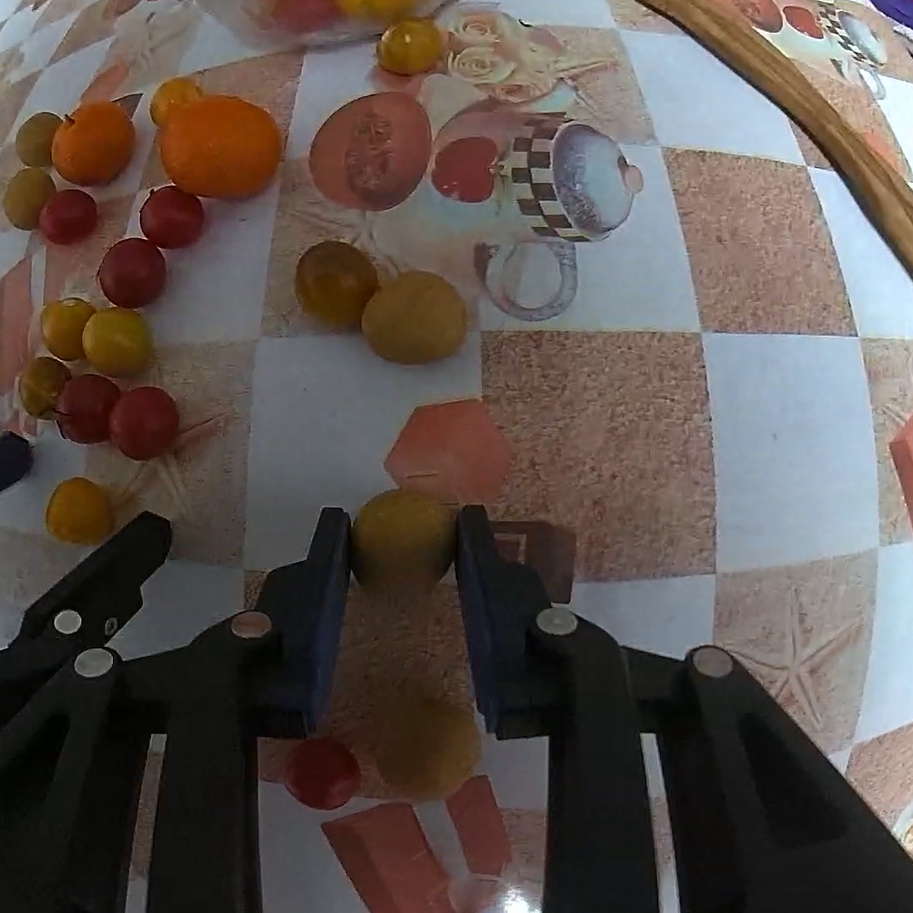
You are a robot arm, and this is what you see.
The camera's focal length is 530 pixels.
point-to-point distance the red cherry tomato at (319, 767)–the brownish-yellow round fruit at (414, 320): 11.4 centimetres
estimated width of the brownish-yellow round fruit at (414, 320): 2.5 centimetres
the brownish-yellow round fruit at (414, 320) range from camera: 12.4 centimetres
